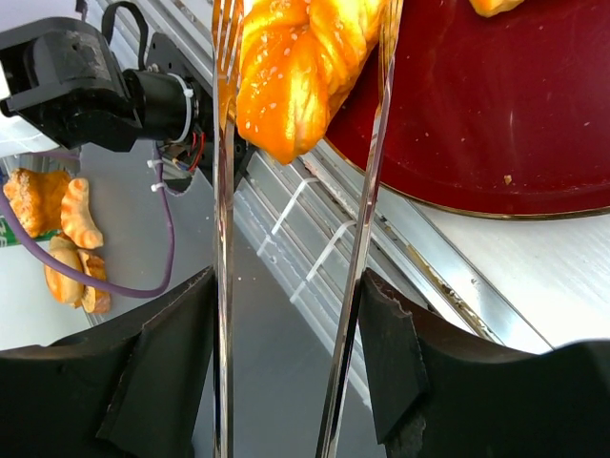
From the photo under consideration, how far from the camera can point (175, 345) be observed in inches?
3.86

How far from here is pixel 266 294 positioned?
0.343 meters

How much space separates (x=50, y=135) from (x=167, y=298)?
25.2cm

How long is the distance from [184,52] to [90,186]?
0.331 metres

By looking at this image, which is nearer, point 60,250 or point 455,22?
point 455,22

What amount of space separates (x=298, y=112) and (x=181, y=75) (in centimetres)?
21.3

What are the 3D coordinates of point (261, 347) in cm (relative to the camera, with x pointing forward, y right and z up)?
(35.7, -4.2, -10.8)

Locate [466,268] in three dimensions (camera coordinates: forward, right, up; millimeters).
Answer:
(226, 98, -21)

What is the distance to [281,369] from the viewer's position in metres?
0.344

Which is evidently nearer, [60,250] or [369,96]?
[369,96]

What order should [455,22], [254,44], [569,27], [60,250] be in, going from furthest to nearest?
[60,250] → [254,44] → [455,22] → [569,27]

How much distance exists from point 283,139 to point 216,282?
0.355 ft

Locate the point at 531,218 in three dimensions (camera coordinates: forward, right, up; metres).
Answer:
(0.169, 0.103, 0.008)

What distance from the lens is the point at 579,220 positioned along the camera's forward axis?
7.03 inches

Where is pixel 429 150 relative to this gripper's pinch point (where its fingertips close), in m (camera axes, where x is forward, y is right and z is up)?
(0.069, 0.079, 0.066)

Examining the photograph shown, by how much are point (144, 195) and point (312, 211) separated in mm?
280

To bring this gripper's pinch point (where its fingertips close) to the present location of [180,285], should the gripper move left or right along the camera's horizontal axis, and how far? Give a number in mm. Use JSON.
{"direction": "left", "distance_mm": 35}

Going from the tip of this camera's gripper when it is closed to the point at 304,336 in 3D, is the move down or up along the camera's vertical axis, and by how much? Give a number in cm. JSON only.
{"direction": "down", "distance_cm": 7.0}

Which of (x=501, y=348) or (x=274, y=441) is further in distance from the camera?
(x=274, y=441)

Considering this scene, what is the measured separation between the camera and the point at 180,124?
351 millimetres

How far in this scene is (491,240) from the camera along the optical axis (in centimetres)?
20.8

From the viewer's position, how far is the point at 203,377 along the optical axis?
0.127 meters

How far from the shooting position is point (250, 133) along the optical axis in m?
0.230

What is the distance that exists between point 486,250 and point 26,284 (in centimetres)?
83.1

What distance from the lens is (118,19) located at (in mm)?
474

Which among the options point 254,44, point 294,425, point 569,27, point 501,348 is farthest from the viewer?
point 294,425

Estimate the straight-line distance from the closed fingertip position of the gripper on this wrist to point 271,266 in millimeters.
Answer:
187
